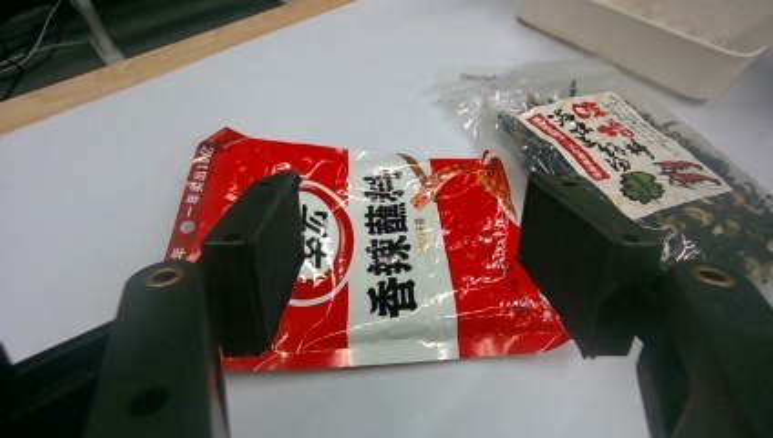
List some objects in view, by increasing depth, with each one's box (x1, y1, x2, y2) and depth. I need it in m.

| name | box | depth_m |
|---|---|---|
| red food packet | [166, 128, 569, 370] | 0.235 |
| clear plastic food bag | [436, 60, 773, 301] | 0.301 |
| white plastic basket | [518, 0, 773, 99] | 0.333 |

